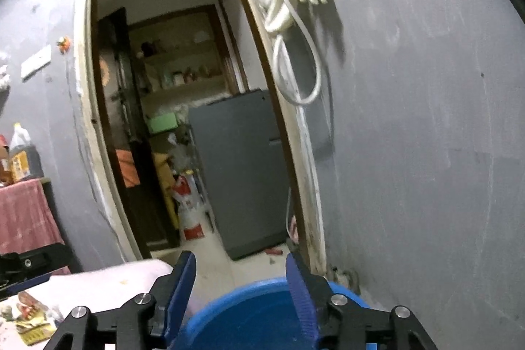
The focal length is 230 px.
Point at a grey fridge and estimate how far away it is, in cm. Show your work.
Location: (240, 174)
Edge pixels: (227, 98), (261, 251)
Apparent span = √((261 - 227)² + (251 - 98)²) = 157 px
Actual span ≈ 84.2 cm
Depth = focal length · actual span / apparent span = 230 · 84.2 / 157 = 123.4 cm
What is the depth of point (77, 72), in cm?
57.3
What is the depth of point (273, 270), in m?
1.059
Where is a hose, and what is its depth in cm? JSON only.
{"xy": [316, 54], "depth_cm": 57.5}
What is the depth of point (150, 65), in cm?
170.7
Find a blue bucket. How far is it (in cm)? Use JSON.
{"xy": [240, 338], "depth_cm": 34.4}
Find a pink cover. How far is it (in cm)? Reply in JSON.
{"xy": [123, 276], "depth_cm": 29.9}
